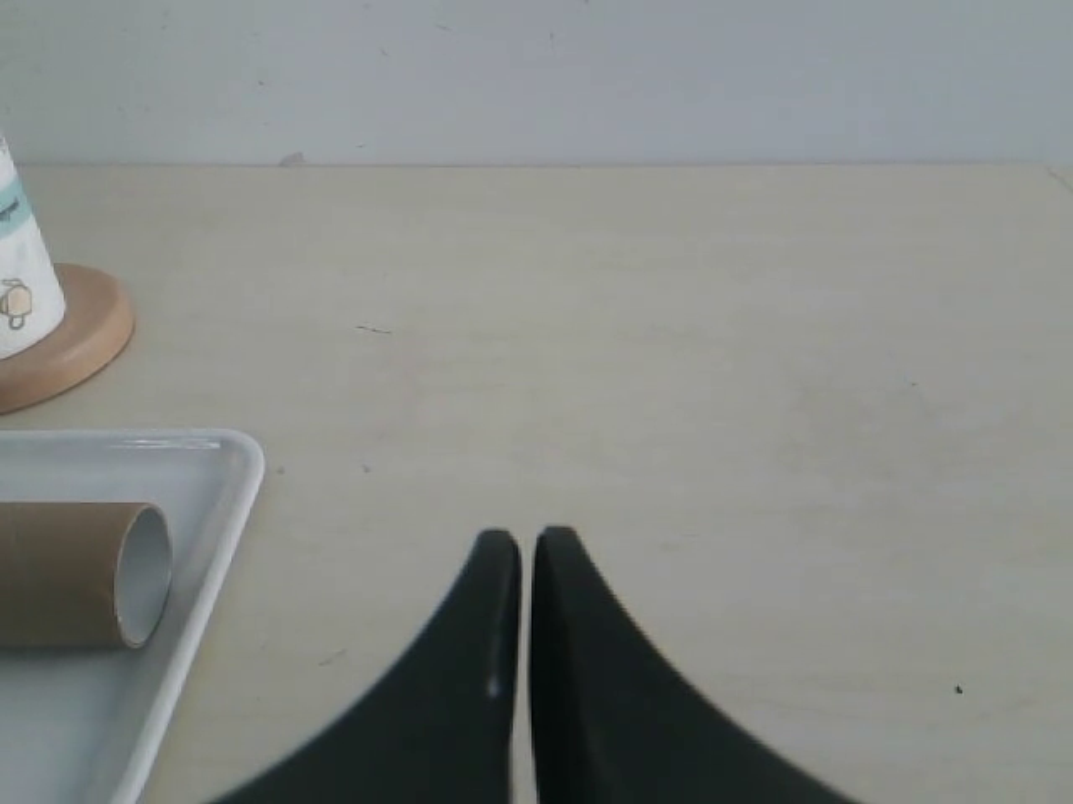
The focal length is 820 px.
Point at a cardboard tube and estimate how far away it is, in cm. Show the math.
Position in the image: (84, 565)
Edge pixels: (86, 503), (86, 647)
Span in pixels = 647 - 503 = 144 px
Actual span ≈ 5.1 cm
Distance = focal length × actual span / span in pixels = 820 × 5.1 / 144 = 29.0 cm
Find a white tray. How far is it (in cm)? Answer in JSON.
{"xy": [84, 712], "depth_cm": 29.0}
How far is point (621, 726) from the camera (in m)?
0.070
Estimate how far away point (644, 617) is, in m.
0.319
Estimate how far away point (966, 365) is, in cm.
44.4
